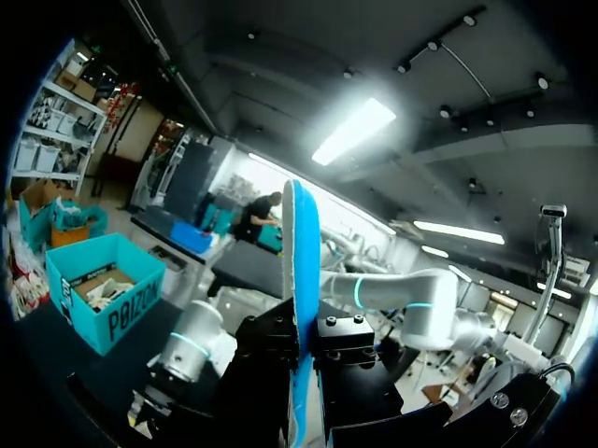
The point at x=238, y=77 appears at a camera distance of 8.6 ft.
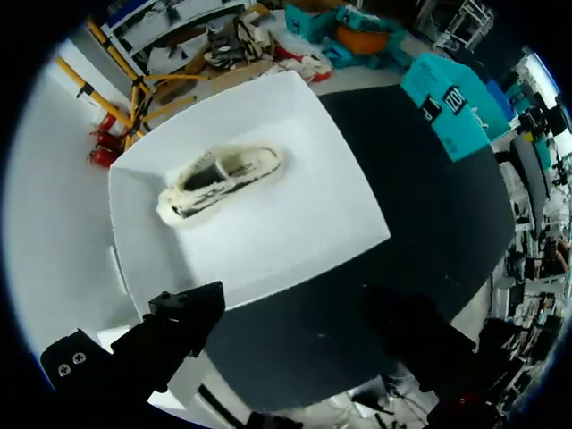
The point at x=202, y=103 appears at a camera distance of 0.7 ft.
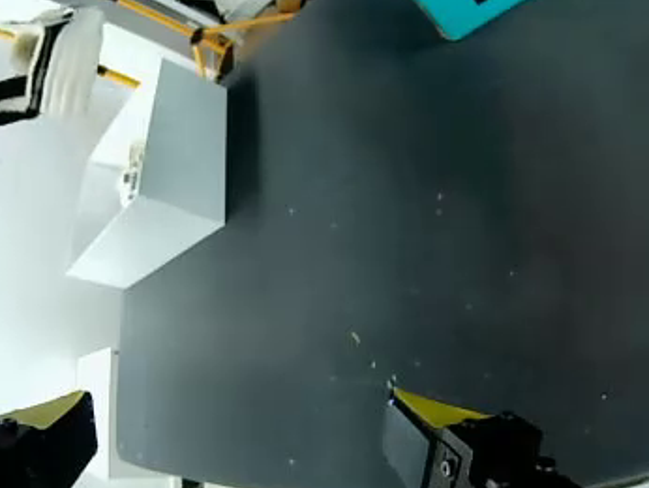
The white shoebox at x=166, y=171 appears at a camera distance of 1.7 ft.
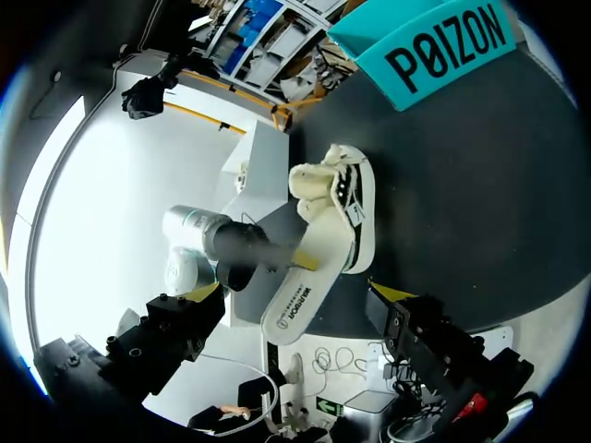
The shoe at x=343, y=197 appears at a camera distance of 1.0 ft.
